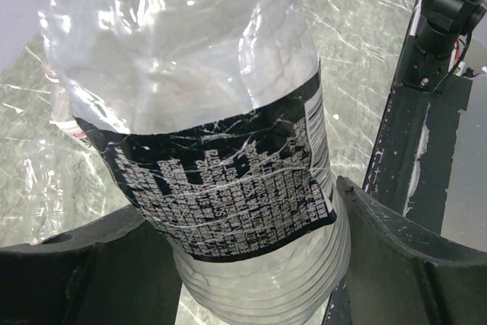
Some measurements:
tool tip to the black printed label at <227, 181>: 72 mm.
